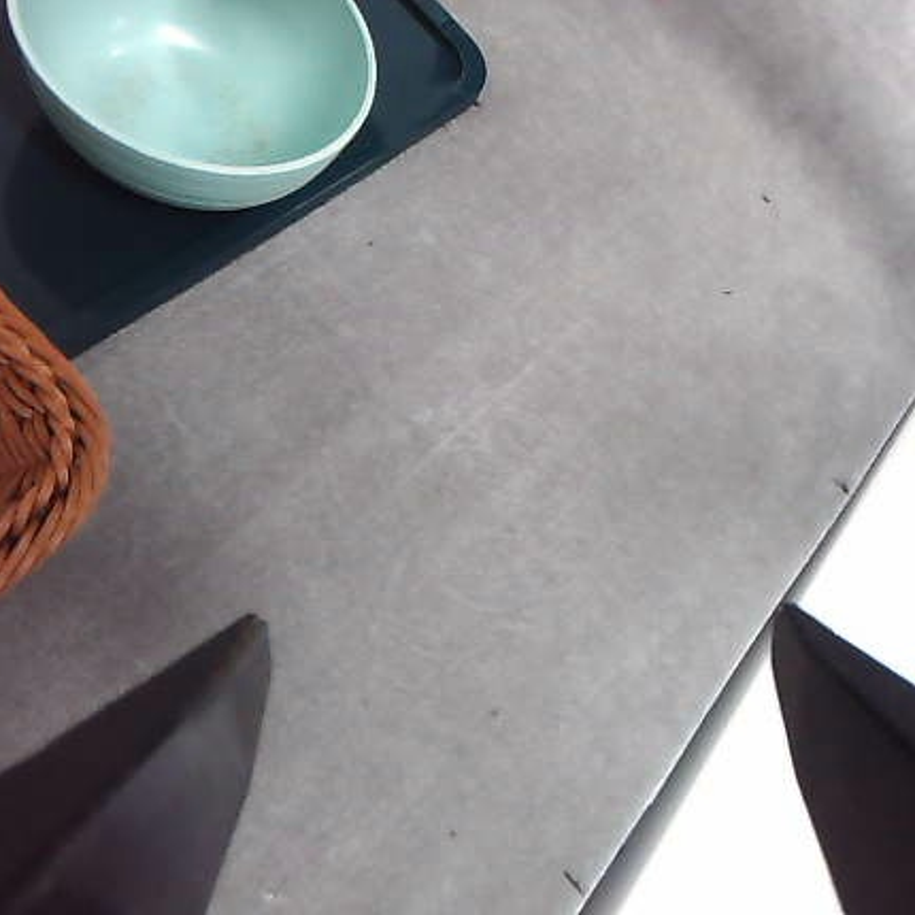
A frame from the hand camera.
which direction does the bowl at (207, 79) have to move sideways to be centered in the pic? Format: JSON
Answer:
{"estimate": "right"}
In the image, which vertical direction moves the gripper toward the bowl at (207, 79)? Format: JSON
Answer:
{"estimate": "up"}
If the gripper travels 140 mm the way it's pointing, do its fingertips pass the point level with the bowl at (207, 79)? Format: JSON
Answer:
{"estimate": false}
